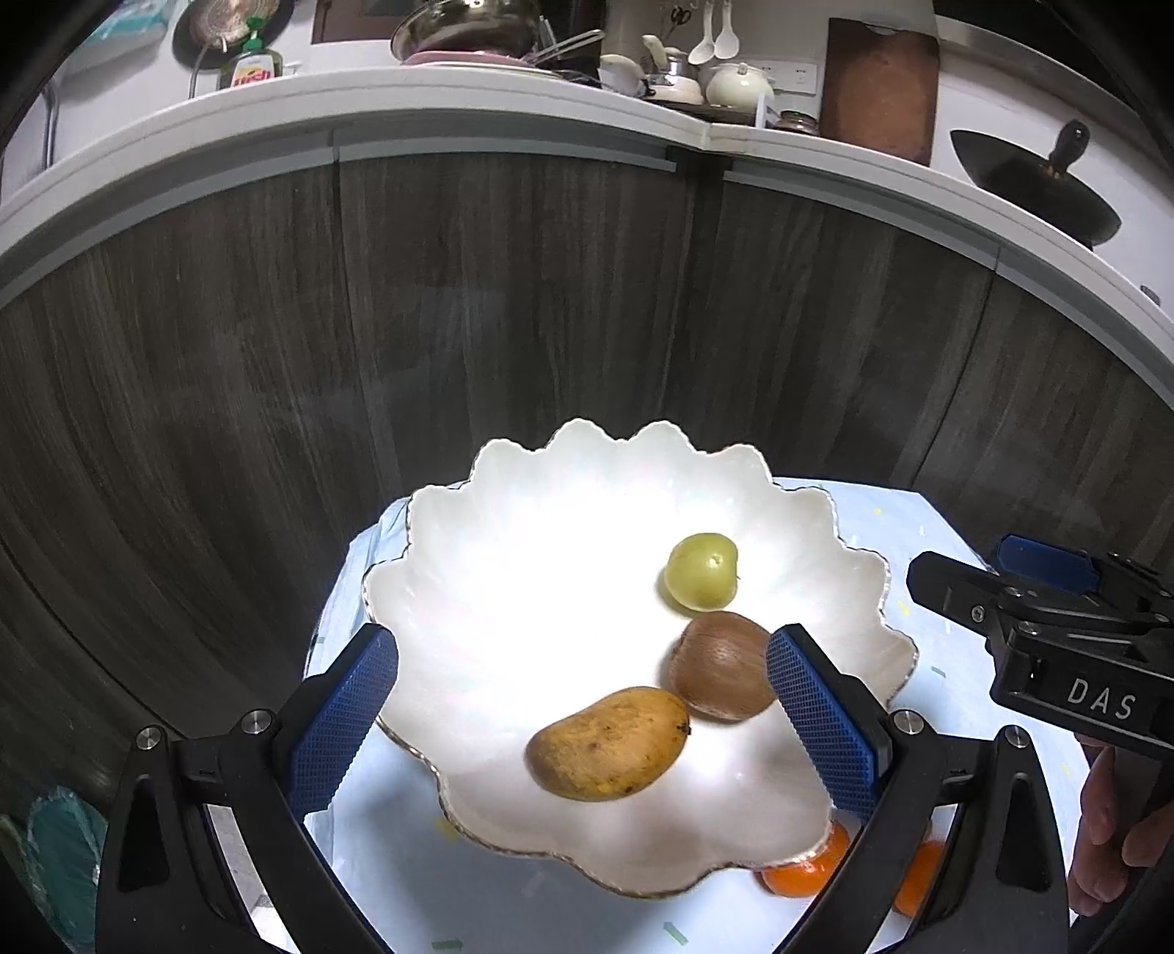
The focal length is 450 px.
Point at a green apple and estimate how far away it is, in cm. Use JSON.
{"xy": [701, 571], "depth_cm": 24.7}
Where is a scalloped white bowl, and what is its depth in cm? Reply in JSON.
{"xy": [469, 529], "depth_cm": 26.0}
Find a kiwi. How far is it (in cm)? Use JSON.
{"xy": [723, 666], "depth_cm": 19.3}
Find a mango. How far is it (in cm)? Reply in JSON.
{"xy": [610, 743], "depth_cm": 17.2}
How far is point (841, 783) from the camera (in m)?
0.07
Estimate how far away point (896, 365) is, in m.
0.39
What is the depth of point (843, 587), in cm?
24.2
